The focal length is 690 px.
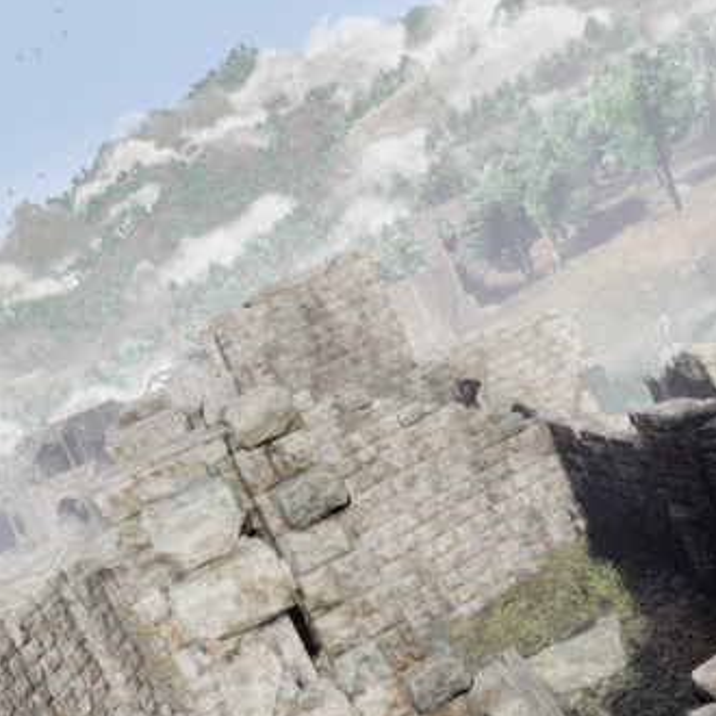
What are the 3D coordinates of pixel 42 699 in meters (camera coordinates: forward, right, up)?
(12.68, -6.19, -6.71)

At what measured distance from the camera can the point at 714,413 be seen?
44.6 ft

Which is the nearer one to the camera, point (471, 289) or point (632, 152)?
point (632, 152)

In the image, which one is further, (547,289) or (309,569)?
(547,289)

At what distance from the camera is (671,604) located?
1433cm

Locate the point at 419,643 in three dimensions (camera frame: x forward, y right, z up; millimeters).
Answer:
(7212, 642, -3056)

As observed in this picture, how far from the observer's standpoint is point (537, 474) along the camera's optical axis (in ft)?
59.9

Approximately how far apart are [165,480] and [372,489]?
433 inches

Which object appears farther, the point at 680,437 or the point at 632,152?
the point at 632,152

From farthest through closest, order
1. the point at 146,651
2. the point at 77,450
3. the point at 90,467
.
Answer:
the point at 77,450 → the point at 90,467 → the point at 146,651

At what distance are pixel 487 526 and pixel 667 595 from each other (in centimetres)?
447

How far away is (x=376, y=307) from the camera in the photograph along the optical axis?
21866 millimetres

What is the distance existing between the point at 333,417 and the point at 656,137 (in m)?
47.8

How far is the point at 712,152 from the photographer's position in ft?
277

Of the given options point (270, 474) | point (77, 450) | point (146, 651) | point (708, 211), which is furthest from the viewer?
point (77, 450)

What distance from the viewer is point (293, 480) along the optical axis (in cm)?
691

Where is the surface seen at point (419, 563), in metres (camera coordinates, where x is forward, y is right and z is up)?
(17.05, 1.50, -5.17)

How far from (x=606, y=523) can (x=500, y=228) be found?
49.3 m

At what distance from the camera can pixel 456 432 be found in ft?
57.7

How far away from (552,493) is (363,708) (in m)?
12.4

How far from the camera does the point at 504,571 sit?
17.8 m

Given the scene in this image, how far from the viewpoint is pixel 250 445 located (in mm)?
6803

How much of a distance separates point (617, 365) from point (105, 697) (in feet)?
118
